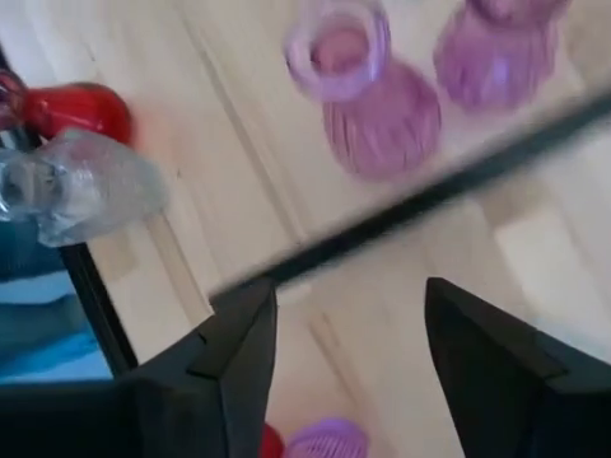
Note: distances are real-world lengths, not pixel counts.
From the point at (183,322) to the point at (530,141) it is 315 millimetres.
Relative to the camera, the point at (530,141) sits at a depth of 275 millimetres.
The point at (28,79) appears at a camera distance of 417 millimetres.
